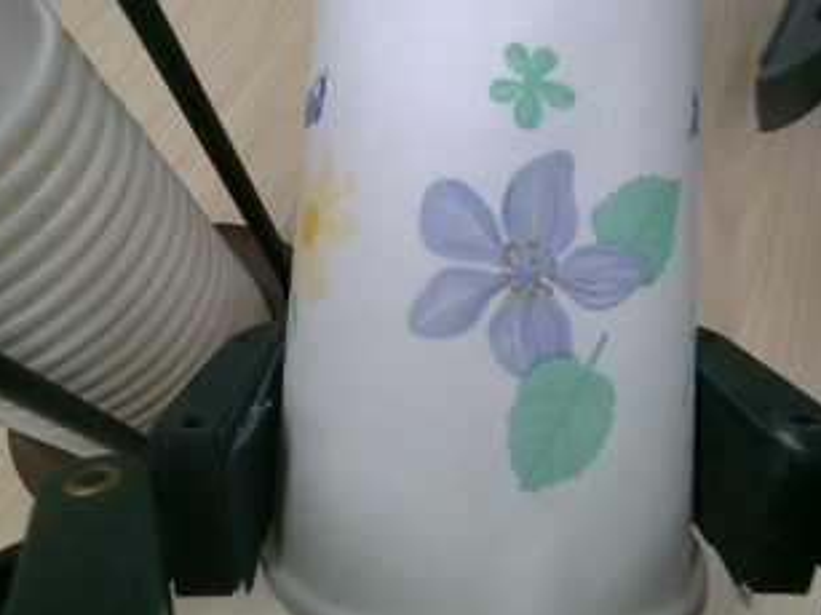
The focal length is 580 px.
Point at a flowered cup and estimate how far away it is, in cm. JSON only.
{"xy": [490, 364], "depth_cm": 5.5}
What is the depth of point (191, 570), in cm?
6.6
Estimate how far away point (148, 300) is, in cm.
12.4
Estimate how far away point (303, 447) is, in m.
0.064
